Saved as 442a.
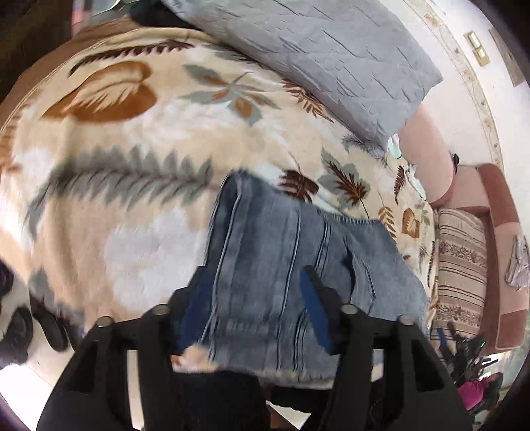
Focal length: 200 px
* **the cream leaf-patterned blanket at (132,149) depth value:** 7 inches.
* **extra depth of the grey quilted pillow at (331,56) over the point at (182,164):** 3 inches.
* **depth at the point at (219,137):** 9 inches.
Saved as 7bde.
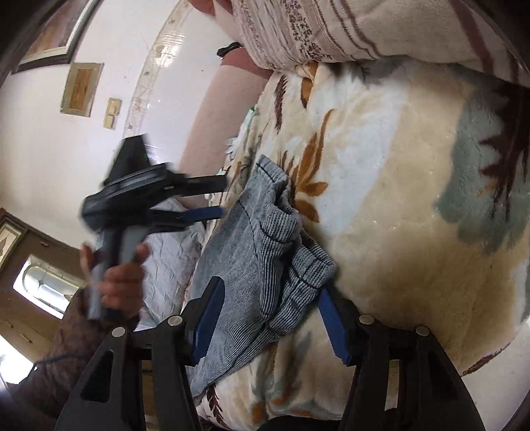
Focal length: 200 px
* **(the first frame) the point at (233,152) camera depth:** 9 inches.
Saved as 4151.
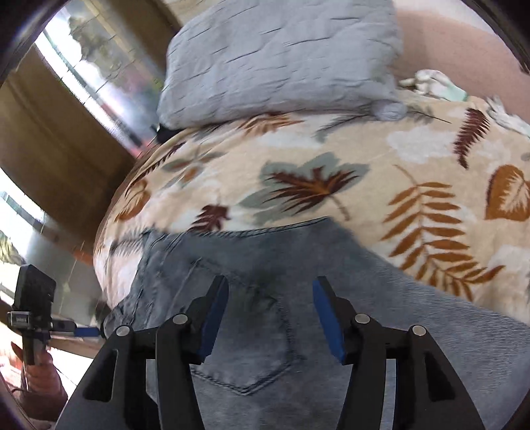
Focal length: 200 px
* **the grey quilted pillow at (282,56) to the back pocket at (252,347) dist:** 16 inches.
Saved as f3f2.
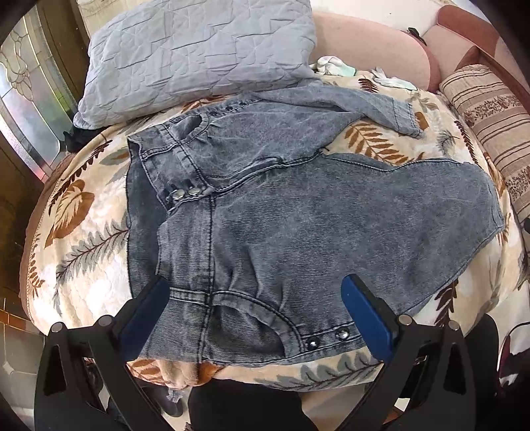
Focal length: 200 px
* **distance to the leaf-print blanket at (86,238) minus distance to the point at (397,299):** 3 inches.
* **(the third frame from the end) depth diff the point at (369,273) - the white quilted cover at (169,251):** -22 inches.
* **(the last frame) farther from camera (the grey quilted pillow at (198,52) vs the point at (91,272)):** The grey quilted pillow at (198,52).
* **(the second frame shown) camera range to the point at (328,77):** 5 inches.
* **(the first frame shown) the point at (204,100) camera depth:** 9 inches.
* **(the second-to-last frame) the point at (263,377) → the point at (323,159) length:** 11 inches.
